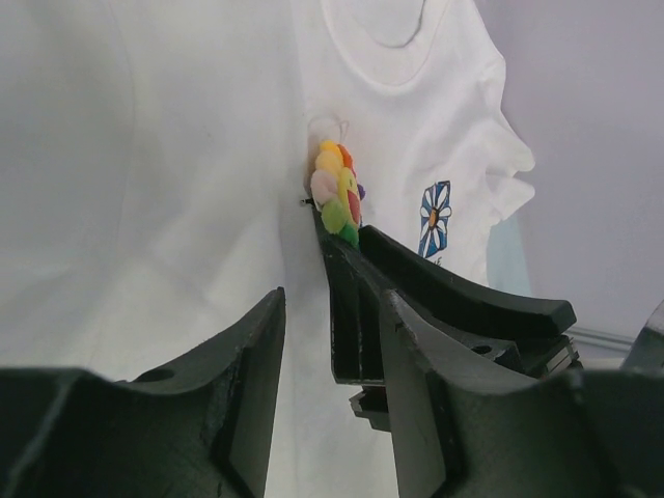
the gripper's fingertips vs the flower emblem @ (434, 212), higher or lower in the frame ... lower
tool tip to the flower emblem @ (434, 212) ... 0.26 m
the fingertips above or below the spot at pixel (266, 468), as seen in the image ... above
